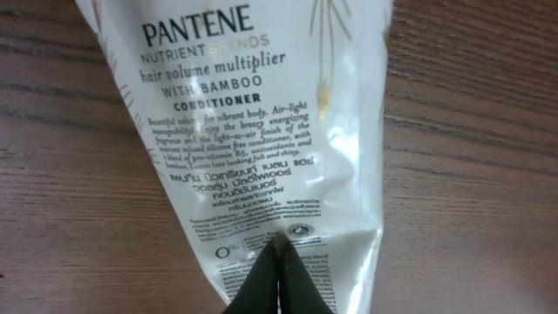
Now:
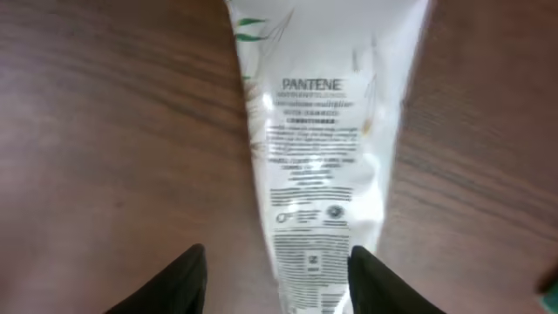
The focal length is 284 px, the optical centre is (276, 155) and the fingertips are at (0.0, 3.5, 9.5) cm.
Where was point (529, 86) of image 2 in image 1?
out of view
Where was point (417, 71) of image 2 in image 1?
out of view
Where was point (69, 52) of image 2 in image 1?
out of view
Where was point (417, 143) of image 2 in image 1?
[412, 94]
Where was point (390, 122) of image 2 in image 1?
[368, 77]
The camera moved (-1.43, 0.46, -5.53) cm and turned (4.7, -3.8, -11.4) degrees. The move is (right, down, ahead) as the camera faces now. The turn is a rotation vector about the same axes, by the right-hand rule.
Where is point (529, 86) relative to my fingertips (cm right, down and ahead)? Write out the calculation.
Same point in image 1: out of view, so can't triangulate
Estimated depth ≈ 14.0 cm
Right of the camera ≈ 12.7 cm
Down from the camera ≈ -3.5 cm
From the fingertips = (right, down, depth) - fingertips = (12.7, -3.5, 14.0) - (0.0, 3.5, 9.5) = (12.7, -7.0, 4.5) cm
Between the fingers? no
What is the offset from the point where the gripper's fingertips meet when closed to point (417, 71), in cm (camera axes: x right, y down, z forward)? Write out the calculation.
Same point in image 1: out of view, so can't triangulate
Estimated depth ≈ 13.5 cm
Right of the camera = (x - centre x) × depth / focal length = (417 - 276) × 13.5 / 284 = 6.7 cm
Down from the camera = (y - centre y) × depth / focal length = (71 - 155) × 13.5 / 284 = -4.0 cm
From the fingertips = (right, down, depth) - fingertips = (6.7, -4.0, 13.5) - (0.0, 3.5, 9.5) = (6.7, -7.5, 4.0) cm
Between the fingers? no
